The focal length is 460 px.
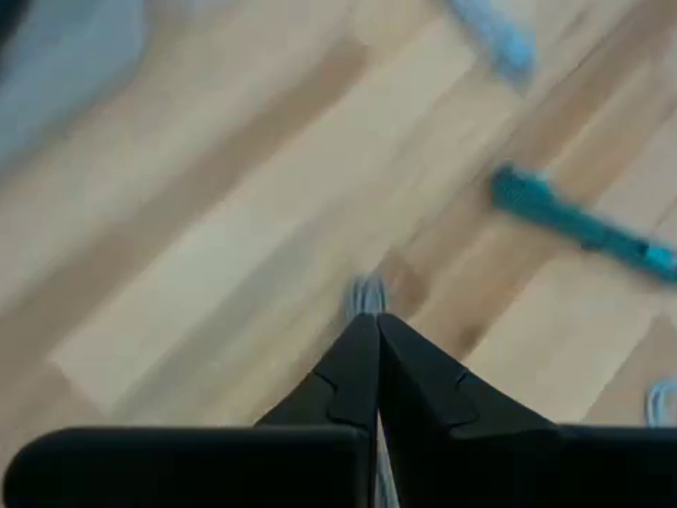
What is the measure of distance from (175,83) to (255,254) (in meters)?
0.12

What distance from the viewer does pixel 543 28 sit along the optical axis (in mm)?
339

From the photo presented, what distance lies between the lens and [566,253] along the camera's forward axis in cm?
31.7

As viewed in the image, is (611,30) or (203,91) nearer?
(203,91)

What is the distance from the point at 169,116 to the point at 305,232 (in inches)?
4.20

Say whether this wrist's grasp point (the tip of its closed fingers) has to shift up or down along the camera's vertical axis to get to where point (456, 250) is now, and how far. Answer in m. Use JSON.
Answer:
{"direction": "up", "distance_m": 0.022}

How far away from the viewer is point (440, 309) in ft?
0.96

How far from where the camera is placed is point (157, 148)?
0.27 meters

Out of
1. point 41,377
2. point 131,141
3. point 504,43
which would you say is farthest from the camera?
point 504,43

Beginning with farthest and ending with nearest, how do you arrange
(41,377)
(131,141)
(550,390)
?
(550,390) → (131,141) → (41,377)

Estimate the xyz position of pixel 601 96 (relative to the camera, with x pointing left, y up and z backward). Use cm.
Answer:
(-19.7, 11.8, -34.1)

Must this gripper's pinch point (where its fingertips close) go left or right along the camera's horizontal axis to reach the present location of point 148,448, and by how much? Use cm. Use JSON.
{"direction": "left", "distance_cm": 2.4}

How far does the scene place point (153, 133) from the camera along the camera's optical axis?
0.27 metres

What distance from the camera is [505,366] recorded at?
0.973 ft

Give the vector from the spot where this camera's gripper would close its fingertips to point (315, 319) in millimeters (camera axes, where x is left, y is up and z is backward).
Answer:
(24, -19, -166)

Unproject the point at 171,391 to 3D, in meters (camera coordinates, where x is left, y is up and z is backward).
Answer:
(0.093, -0.077, -0.253)

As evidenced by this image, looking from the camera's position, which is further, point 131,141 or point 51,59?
point 131,141

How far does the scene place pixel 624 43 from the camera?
35.2 cm

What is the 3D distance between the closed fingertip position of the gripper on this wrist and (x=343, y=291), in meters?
0.17

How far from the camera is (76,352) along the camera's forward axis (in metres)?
0.25

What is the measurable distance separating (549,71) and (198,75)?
0.25m

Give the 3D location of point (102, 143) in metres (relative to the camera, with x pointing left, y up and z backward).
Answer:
(0.137, 0.064, -0.263)

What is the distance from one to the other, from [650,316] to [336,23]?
0.30 metres

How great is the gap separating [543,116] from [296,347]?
239 mm

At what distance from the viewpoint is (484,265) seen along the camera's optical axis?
0.994 ft

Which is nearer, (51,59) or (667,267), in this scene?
(51,59)

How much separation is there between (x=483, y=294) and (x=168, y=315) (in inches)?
7.73
